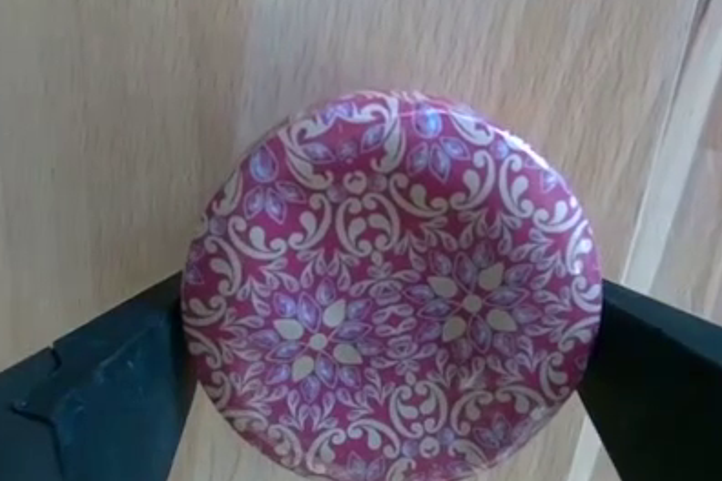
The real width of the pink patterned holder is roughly 0.058 m.
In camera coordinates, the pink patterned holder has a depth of 0.083 m.
